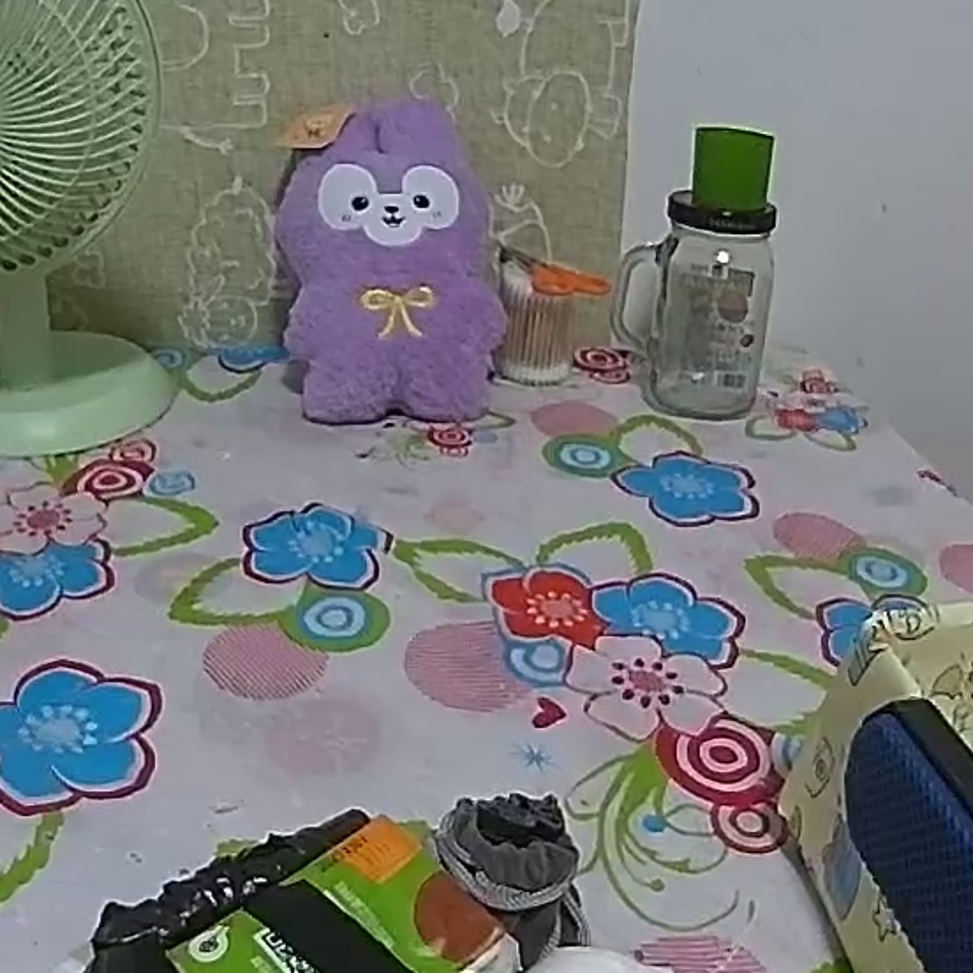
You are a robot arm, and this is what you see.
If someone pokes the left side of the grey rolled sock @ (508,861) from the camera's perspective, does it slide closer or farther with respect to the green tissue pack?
Farther
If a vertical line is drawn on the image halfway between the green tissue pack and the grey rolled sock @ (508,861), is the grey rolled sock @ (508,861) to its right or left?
Right
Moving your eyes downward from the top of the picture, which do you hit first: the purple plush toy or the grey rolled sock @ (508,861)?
The purple plush toy
